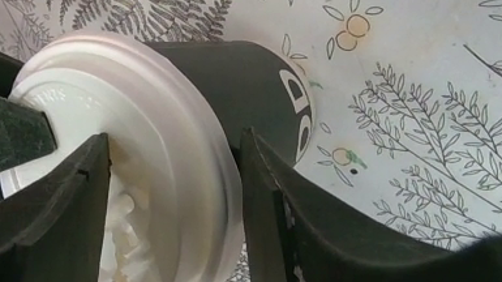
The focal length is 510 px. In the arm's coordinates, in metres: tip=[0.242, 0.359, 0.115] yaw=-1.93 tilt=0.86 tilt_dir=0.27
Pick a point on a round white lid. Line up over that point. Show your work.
Round white lid: pixel (175, 225)
Where the gripper would land: (175, 147)
Offset right in the picture ≈ 0.009 m
Offset up in the picture ≈ -0.017 m
Picture right, in the arm's axes = (cos(yaw), sin(yaw)) = (cos(-1.93), sin(-1.93)) = (-0.352, -0.936)
Picture up, in the arm's axes = (-sin(yaw), cos(yaw)) = (0.936, -0.352)
Move = offset right × picture right + offset up × picture up = 0.009 × (-0.352, -0.936) + (-0.017) × (0.936, -0.352) = (-0.019, -0.002) m
Target = tip + move = (0.242, 0.359) + (-0.019, -0.002) = (0.223, 0.357) m
Distance to move = √((-0.019)² + (-0.002)²) = 0.019 m
Lined up before the move (within 0.02 m)? 0.019 < 0.02, so yes
